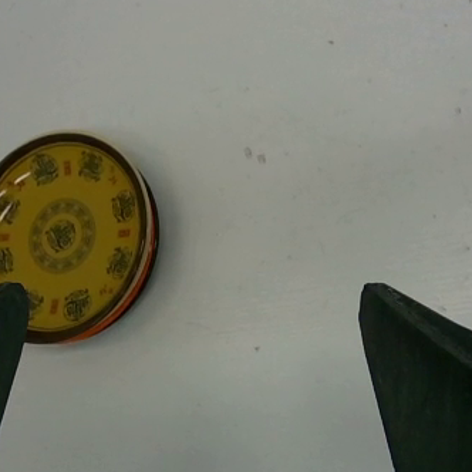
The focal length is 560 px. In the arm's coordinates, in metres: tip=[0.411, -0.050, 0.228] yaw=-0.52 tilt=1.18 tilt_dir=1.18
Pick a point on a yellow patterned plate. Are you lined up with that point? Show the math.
Yellow patterned plate: at (61, 222)
Going straight down, the gripper lands at: (314, 348)
Gap right in the image ≈ -0.172 m
Gap up in the image ≈ 0.093 m
Image right, in the arm's axes = (cos(yaw), sin(yaw)) = (cos(-0.52), sin(-0.52)) = (0.868, -0.497)
Image up, in the arm's axes = (-sin(yaw), cos(yaw)) = (0.497, 0.868)
Move = gap right × image right + gap up × image up = -0.172 × (0.868, -0.497) + 0.093 × (0.497, 0.868) = (-0.103, 0.166) m
New position = tip + move = (0.411, -0.050) + (-0.103, 0.166) = (0.308, 0.116) m
Distance to move = √((-0.103)² + 0.166²) = 0.195 m
Lined up (within 0.02 m)? 0.195 ≥ 0.02, so no
